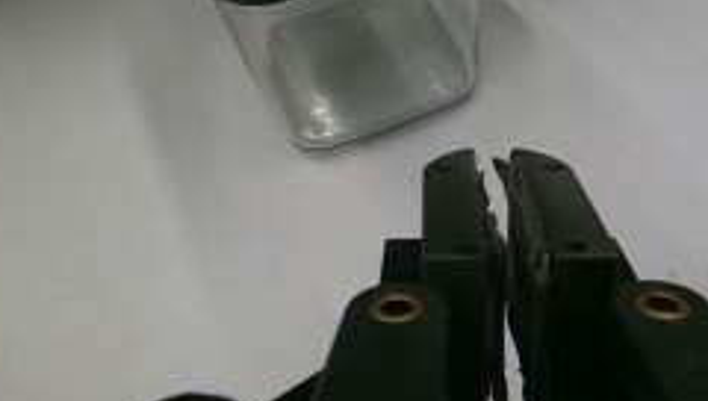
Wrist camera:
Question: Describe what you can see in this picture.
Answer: The dark jaws of my gripper are in the foreground, with a clear, see-through container with rounded corners on a whitish surface beyond them.

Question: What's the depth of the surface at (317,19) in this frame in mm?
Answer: 166

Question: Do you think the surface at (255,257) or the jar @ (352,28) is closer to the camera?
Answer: jar @ (352,28)

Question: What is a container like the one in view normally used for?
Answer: Holding or storing things

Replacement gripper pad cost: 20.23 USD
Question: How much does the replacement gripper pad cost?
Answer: The replacement gripper pad costs 20.23 USD.

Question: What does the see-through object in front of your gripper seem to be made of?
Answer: It seems to be made of clear glass or plastic.

